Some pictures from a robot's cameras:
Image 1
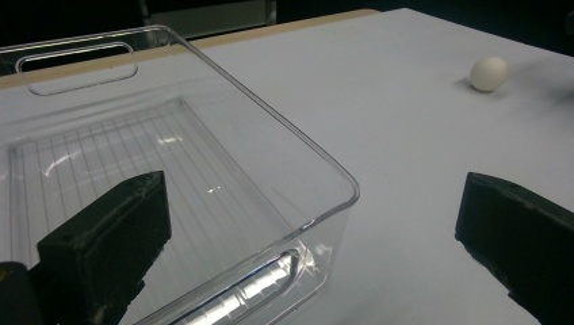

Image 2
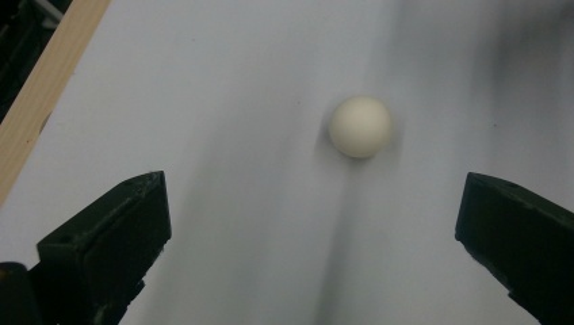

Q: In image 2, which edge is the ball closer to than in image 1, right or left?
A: left
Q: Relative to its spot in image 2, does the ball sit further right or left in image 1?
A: right
